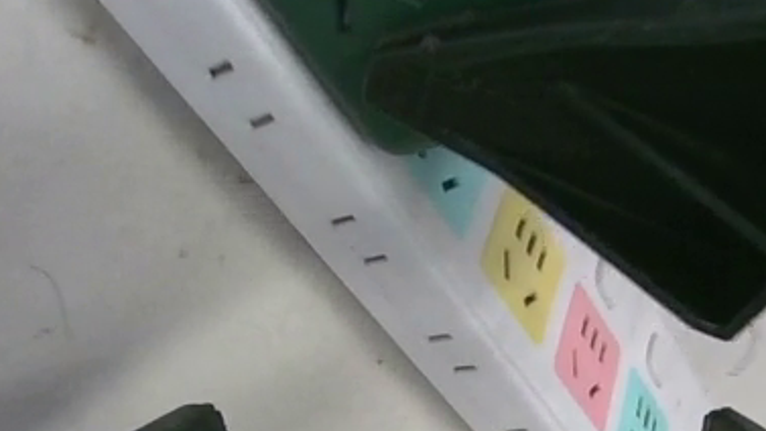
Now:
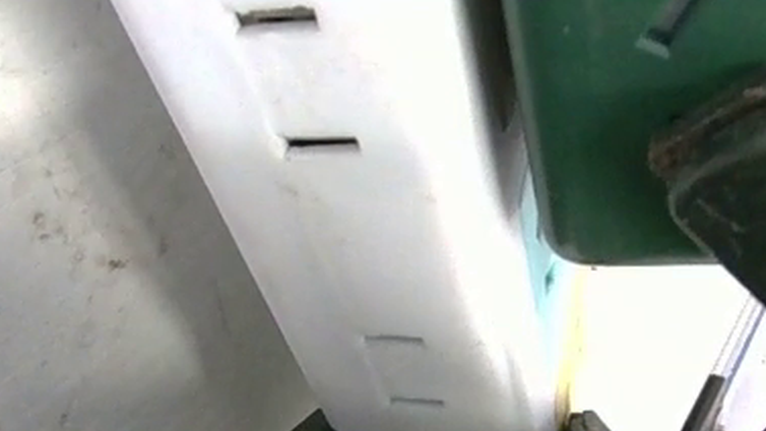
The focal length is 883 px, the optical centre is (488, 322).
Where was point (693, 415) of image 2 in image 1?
out of view
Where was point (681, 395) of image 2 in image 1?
out of view
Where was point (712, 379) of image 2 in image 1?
out of view
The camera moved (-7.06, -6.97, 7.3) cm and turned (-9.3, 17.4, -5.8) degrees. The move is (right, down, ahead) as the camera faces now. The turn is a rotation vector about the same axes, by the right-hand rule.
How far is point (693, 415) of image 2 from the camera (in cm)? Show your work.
Match in image 1: out of view, so can't triangulate
Depth by eye: about 52.4 cm
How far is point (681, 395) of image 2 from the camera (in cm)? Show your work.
Match in image 1: out of view, so can't triangulate
Depth by eye: about 49.2 cm
